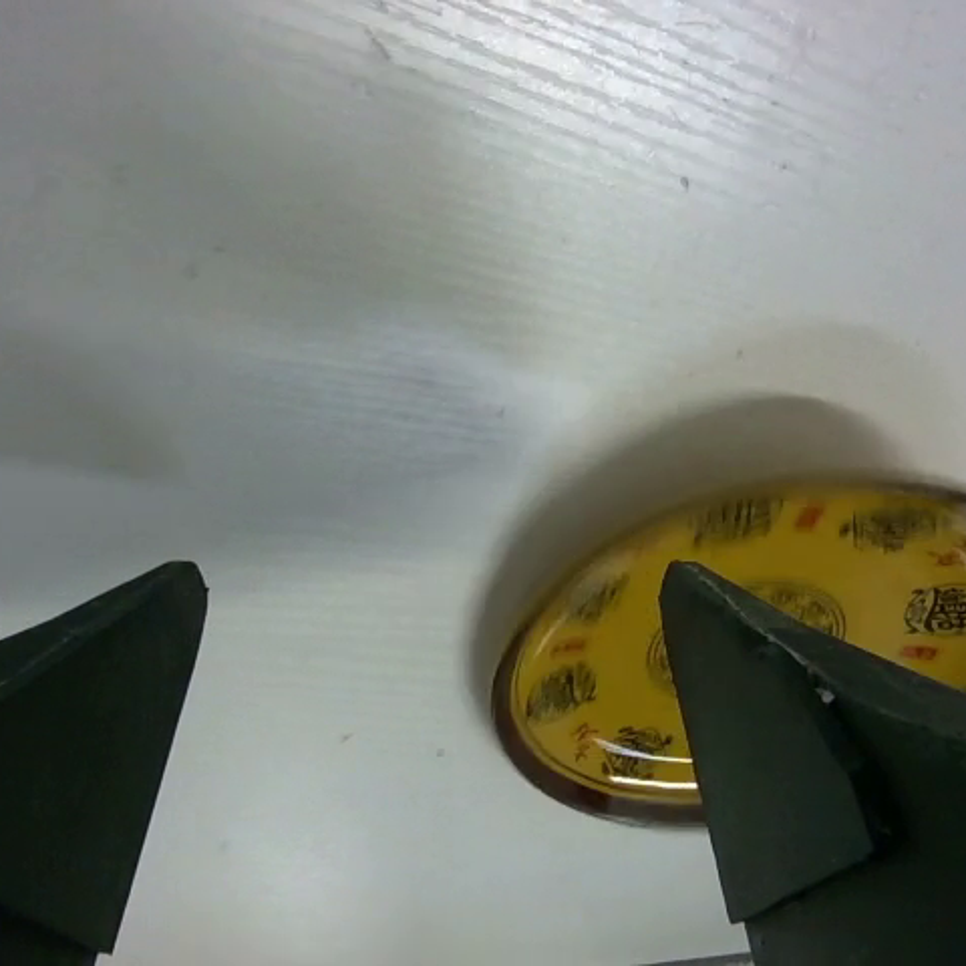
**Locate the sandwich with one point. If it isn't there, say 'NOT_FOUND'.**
NOT_FOUND

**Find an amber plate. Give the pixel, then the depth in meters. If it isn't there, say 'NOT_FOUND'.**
x=880, y=590, 0.21 m

